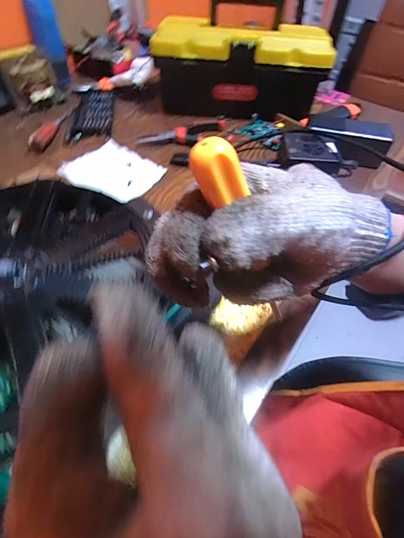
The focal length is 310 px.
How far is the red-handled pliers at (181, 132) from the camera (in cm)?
51.3
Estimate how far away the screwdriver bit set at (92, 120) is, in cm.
55.4
